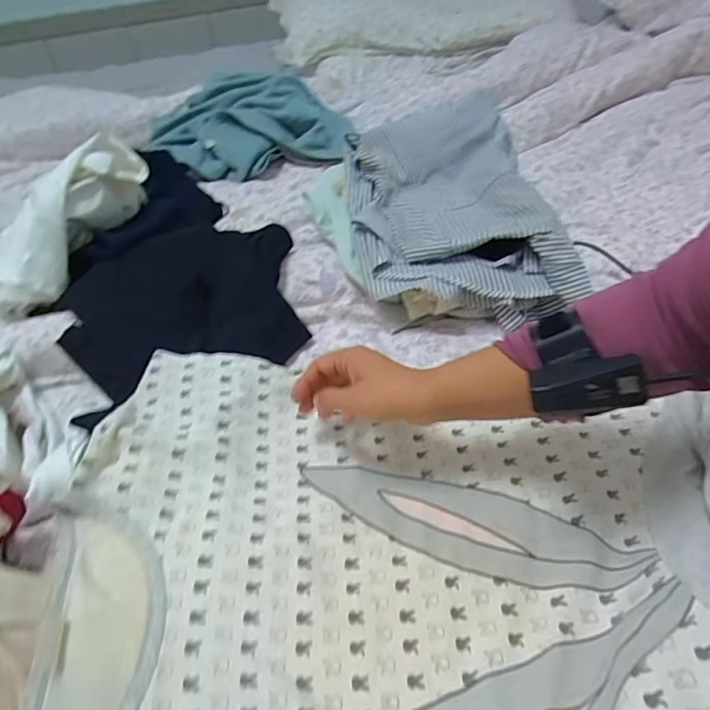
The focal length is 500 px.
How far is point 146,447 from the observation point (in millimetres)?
467

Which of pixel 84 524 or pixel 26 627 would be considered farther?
pixel 84 524

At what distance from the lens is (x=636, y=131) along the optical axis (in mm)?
868

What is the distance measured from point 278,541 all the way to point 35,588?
179 millimetres

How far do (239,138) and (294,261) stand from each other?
35.0 centimetres

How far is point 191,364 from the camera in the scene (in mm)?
544

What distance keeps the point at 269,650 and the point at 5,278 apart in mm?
523

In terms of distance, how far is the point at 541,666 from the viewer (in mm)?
354

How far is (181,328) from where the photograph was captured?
22.23 inches

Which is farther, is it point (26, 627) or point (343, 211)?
point (343, 211)

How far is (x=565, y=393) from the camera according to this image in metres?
0.329

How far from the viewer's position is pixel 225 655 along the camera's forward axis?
35.5 cm

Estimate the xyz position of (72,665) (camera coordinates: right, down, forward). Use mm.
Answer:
(-195, 214, 344)

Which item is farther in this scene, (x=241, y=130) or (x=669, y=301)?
(x=241, y=130)

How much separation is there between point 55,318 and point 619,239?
741 mm

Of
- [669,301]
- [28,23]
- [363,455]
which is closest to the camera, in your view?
[669,301]

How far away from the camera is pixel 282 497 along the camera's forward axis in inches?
18.10

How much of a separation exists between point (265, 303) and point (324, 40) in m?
0.895

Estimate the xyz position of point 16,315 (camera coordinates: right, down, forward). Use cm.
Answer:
(-44.5, -5.1, 65.1)

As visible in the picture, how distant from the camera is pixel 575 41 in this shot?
1003mm

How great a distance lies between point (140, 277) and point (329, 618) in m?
0.424

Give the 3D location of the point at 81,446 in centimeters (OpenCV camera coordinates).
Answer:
(-25.5, 8.5, 46.3)

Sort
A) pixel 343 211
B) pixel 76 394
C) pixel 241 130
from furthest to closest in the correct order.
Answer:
pixel 241 130
pixel 343 211
pixel 76 394
